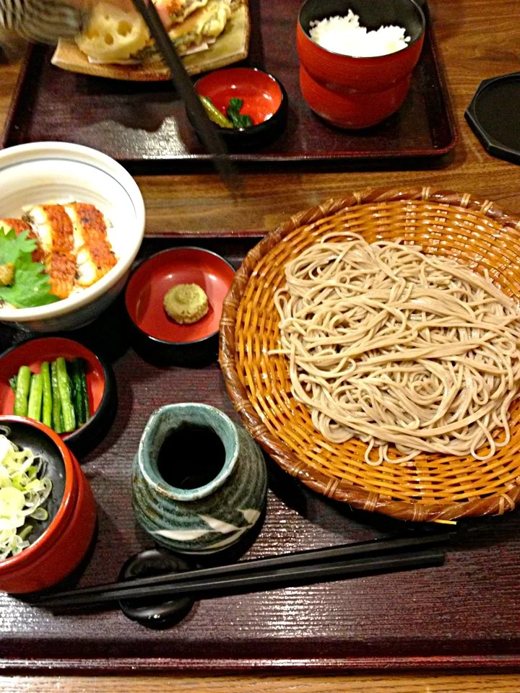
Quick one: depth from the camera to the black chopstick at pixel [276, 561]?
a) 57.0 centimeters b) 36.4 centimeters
b

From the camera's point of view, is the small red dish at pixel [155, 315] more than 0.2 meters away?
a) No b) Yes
b

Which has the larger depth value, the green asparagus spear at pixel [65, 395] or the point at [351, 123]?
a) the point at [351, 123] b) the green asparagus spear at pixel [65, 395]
a

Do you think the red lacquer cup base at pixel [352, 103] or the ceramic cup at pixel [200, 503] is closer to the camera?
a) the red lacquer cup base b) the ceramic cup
b

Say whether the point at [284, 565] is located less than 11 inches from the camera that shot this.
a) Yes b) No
b

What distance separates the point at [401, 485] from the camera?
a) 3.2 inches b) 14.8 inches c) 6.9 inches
b

